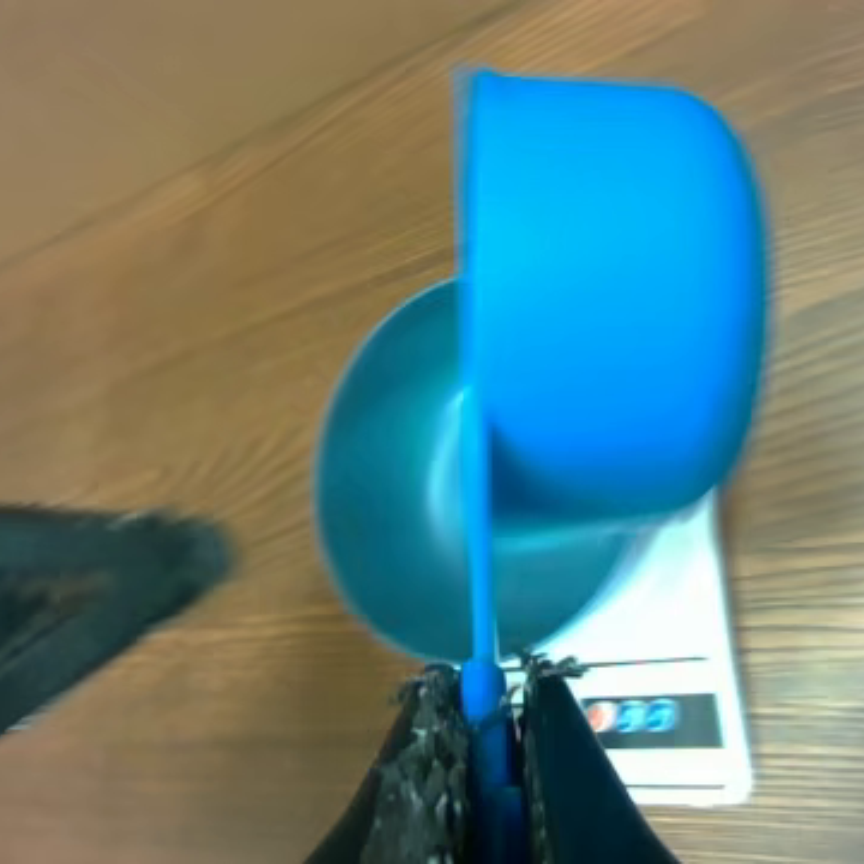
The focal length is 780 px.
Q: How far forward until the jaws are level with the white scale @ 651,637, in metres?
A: 0.212 metres.
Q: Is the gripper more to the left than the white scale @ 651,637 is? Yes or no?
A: Yes.
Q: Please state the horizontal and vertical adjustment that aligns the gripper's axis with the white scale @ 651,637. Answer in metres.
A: Right by 0.061 metres, down by 0.163 metres.
